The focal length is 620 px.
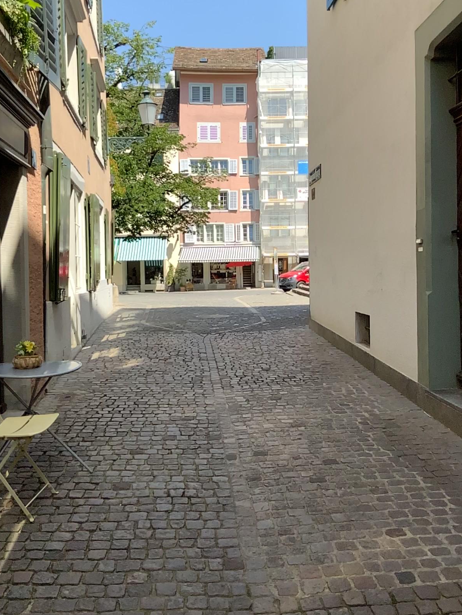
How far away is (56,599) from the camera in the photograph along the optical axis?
2552 millimetres

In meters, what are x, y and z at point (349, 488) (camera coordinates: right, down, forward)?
(0.68, 1.04, 3.60)

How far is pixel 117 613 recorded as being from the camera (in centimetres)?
247

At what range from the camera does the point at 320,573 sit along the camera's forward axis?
2741 mm

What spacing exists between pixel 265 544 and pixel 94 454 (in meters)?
1.60

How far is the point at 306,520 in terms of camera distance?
3224mm

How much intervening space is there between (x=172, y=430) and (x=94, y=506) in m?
1.38

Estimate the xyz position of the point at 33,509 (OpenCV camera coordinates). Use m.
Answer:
(-1.04, 1.07, 3.33)

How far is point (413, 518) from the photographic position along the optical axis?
3206mm

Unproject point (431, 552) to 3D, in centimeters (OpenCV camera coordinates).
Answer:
(91, 111, 286)

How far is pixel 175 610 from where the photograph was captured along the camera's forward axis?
2.50 meters

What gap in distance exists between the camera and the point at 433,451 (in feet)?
13.6

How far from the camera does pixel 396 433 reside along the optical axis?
14.8ft

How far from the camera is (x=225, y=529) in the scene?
3.16 metres
